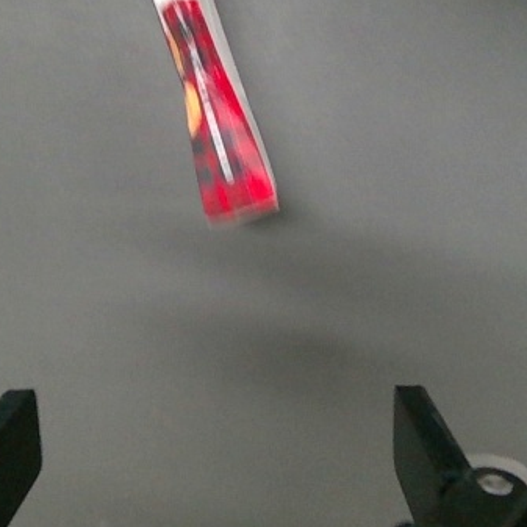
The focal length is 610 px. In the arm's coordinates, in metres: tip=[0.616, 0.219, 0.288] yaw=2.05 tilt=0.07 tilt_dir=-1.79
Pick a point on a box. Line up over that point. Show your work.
Box: pixel (182, 27)
Going straight down, the gripper lands at: (259, 225)
Gap right in the image: about -0.035 m
Gap up in the image: about 0.123 m
Image right, in the arm's axes = (cos(yaw), sin(yaw)) = (cos(2.05), sin(2.05)) = (-0.461, 0.887)
Image up, in the arm's axes = (-sin(yaw), cos(yaw)) = (-0.887, -0.461)
Move = gap right * image right + gap up * image up = -0.035 * (-0.461, 0.887) + 0.123 * (-0.887, -0.461) = (-0.093, -0.088) m
New position = tip + move = (0.616, 0.219) + (-0.093, -0.088) = (0.523, 0.131) m
Distance to move = sqrt((-0.093)^2 + (-0.088)^2) = 0.128 m
Already lined up (within 0.02 m)? 0.128 >= 0.02, so no
